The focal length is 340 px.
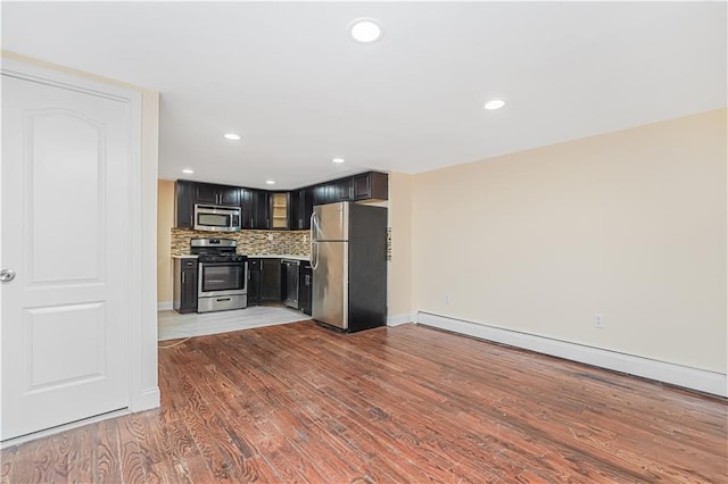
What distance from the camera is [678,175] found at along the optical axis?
2832 mm

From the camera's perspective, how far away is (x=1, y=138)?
1877 millimetres

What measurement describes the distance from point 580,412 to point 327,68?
2.87 m

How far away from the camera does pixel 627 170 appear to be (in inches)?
122

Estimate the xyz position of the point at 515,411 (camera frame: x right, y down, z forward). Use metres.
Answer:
(1.07, 1.20, 2.38)

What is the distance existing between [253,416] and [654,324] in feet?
11.1

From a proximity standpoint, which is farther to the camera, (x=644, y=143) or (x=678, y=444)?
(x=644, y=143)

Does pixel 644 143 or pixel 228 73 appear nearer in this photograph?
pixel 228 73

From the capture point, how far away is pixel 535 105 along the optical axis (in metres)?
2.57

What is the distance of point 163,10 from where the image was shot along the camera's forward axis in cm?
153

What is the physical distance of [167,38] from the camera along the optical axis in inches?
68.3

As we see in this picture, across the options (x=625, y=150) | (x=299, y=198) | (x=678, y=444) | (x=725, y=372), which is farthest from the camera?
(x=299, y=198)

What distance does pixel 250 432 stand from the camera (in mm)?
2088

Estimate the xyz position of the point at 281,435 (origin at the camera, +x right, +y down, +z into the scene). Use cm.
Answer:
(-50, 119, 205)

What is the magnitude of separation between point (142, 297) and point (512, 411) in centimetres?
269

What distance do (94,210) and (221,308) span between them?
3.84m

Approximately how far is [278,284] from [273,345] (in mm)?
2431

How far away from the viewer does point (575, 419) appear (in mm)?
2273

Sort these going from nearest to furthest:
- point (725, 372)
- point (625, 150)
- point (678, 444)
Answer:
1. point (678, 444)
2. point (725, 372)
3. point (625, 150)

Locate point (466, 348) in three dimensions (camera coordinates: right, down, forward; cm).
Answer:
(118, 122, 384)

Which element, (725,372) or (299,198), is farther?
(299,198)

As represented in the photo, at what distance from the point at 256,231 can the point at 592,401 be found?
591cm

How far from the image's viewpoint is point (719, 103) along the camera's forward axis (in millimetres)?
2545
